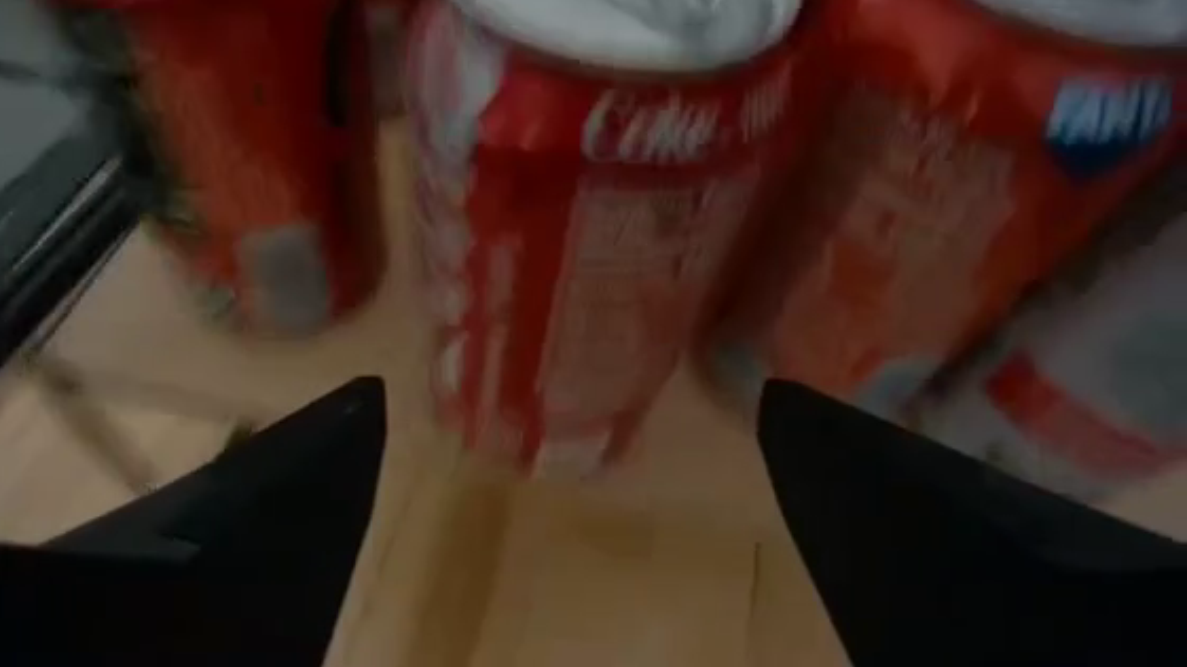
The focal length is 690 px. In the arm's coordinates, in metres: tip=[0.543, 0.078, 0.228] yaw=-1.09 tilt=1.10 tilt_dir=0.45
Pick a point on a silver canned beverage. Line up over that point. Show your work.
Silver canned beverage: pixel (1065, 403)
Spot straight below the gripper: below the image
Error right in the image ≈ 0.120 m
Error up in the image ≈ 0.029 m
Image right, in the arm's axes = (cos(yaw), sin(yaw)) = (cos(-1.09), sin(-1.09)) = (0.462, -0.887)
Image up, in the arm's axes = (-sin(yaw), cos(yaw)) = (0.887, 0.462)
Move = error right × image right + error up × image up = 0.120 × (0.462, -0.887) + 0.029 × (0.887, 0.462) = (0.081, -0.093) m
Goal = tip + move = (0.543, 0.078) + (0.081, -0.093) = (0.624, -0.015) m
Distance to move = √(0.081² + (-0.093)²) = 0.123 m
Lined up to begin with (within 0.02 m)? 0.123 ≥ 0.02, so no
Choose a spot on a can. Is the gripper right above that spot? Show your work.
Can: pixel (599, 79)
Spot straight below the gripper: below the image
Error right in the image ≈ 0.001 m
Error up in the image ≈ 0.037 m
Image right, in the arm's axes = (cos(yaw), sin(yaw)) = (cos(-1.09), sin(-1.09)) = (0.462, -0.887)
Image up, in the arm's axes = (-sin(yaw), cos(yaw)) = (0.887, 0.462)
Move = error right × image right + error up × image up = 0.001 × (0.462, -0.887) + 0.037 × (0.887, 0.462) = (0.033, 0.016) m
Goal = tip + move = (0.543, 0.078) + (0.033, 0.016) = (0.576, 0.094) m
Distance to move = √(0.033² + 0.016²) = 0.037 m
Lined up (within 0.02 m)? 0.037 ≥ 0.02, so no
